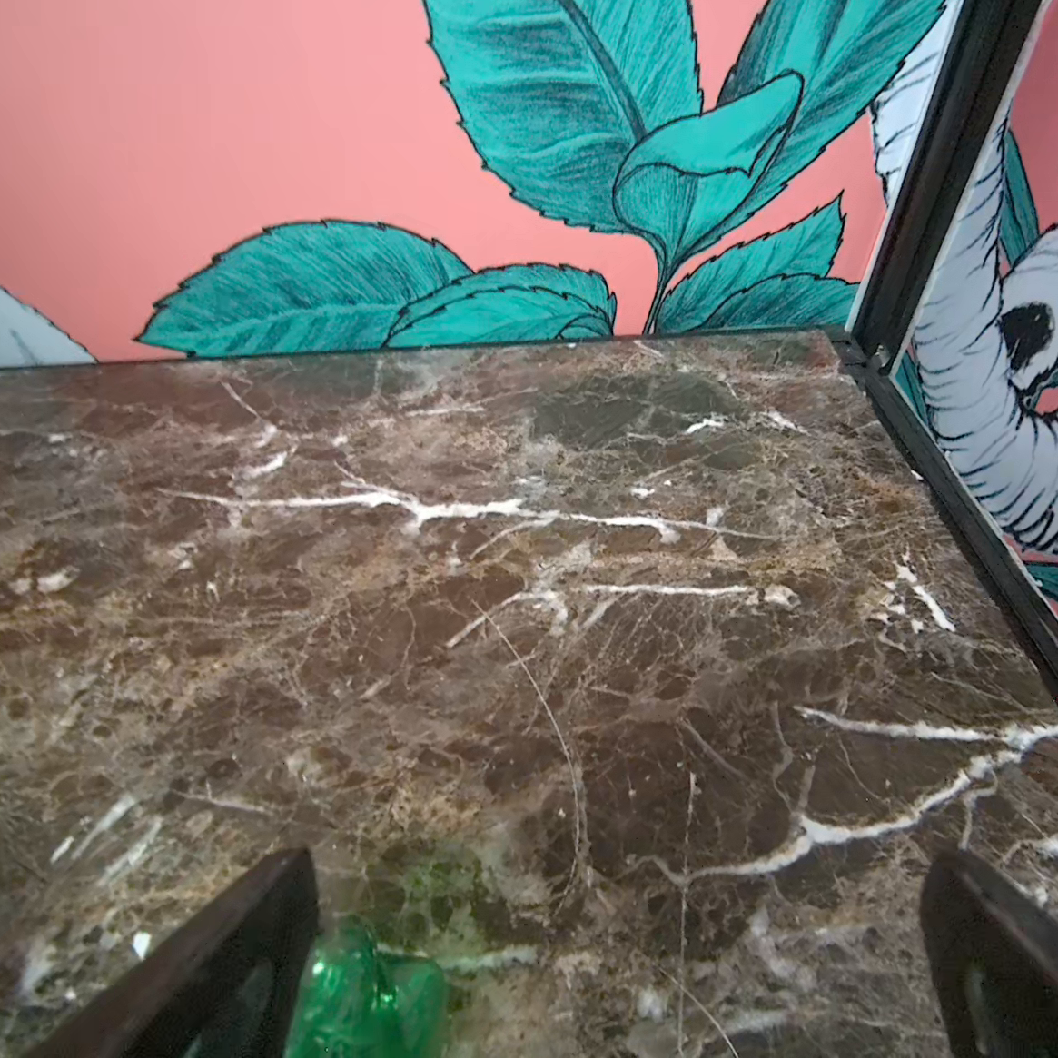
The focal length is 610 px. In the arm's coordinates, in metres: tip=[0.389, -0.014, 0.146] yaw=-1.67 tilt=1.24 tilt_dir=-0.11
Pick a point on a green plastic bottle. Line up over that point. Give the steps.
Green plastic bottle: at (370, 1003)
Where the gripper would land: (595, 1029)
Offset right in the picture ≈ -0.070 m
Offset up in the picture ≈ 0.005 m
Picture right, in the arm's axes = (cos(yaw), sin(yaw)) = (cos(-1.67), sin(-1.67)) = (-0.099, -0.995)
Picture up, in the arm's axes = (-sin(yaw), cos(yaw)) = (0.995, -0.099)
Move = offset right · picture right + offset up · picture up = -0.070 · (-0.099, -0.995) + 0.005 · (0.995, -0.099) = (0.012, 0.069) m
Goal = tip + move = (0.389, -0.014) + (0.012, 0.069) = (0.401, 0.055) m
Length of the move = √(0.012² + 0.069²) = 0.070 m
Lined up before the move (within 0.02 m)? 0.070 ≥ 0.02, so no
